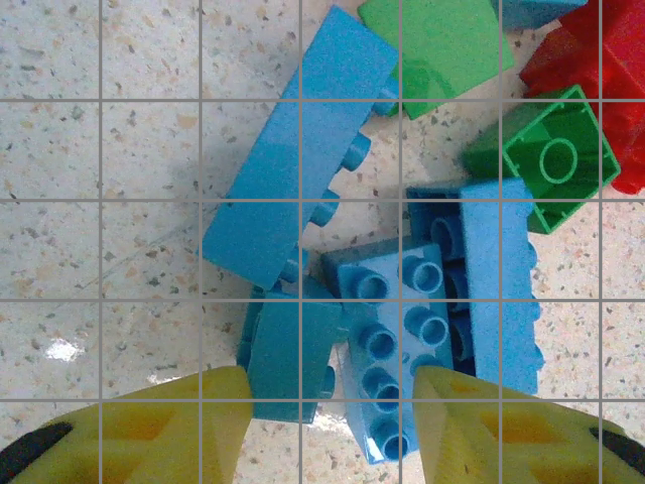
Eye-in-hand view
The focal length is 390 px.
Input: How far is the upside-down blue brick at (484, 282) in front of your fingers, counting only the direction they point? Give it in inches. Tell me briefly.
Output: Something like 0.8 inches.
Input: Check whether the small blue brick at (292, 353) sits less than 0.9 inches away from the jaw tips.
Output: Yes.
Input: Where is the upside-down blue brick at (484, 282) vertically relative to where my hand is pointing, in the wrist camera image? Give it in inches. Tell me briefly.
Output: 0.6 inches up in the tool frame.
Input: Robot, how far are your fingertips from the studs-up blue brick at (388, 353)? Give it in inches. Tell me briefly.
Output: approx 0.8 inches
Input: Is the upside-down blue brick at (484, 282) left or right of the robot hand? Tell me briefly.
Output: The upside-down blue brick at (484, 282)? right.
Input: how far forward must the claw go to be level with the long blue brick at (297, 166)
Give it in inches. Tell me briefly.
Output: Still 0.7 inches.
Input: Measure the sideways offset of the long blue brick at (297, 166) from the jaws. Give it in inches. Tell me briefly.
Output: 0.3 inches left.
